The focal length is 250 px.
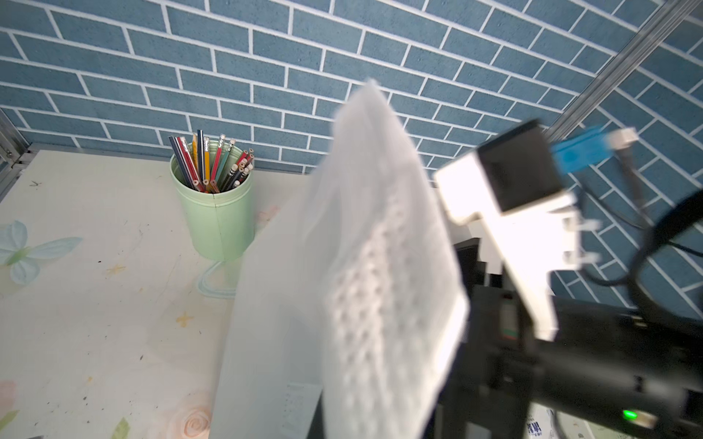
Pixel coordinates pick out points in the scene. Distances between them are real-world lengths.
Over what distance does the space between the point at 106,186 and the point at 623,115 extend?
109.2cm

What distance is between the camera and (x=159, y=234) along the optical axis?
0.43 m

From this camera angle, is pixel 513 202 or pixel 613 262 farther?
pixel 613 262

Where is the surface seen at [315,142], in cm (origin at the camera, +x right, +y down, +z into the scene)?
(-6.7, -20.6, 58.1)

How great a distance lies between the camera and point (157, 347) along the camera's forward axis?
1.124 feet

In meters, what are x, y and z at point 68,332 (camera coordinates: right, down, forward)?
(-0.366, 0.120, 0.326)

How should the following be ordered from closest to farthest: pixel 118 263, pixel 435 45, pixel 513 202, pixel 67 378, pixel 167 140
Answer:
1. pixel 513 202
2. pixel 67 378
3. pixel 118 263
4. pixel 435 45
5. pixel 167 140

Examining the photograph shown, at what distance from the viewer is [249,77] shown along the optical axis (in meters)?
0.46

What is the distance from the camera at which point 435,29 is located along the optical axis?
17.67 inches

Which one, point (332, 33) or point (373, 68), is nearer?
point (332, 33)

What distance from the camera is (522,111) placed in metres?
0.61

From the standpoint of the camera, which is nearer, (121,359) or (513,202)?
(513,202)

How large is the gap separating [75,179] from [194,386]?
0.43 meters

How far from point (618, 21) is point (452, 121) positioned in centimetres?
33.2

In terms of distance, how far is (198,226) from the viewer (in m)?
0.37

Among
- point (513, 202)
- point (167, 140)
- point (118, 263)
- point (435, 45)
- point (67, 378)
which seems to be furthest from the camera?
point (167, 140)

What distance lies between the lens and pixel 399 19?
428mm

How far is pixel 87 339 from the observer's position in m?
0.33

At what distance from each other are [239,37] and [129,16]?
15.4 centimetres

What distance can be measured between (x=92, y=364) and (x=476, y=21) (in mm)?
782

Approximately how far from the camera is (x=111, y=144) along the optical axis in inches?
20.17

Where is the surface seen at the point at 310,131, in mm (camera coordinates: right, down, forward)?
(-76, -220, 561)

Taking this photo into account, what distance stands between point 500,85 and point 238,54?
21.66 inches
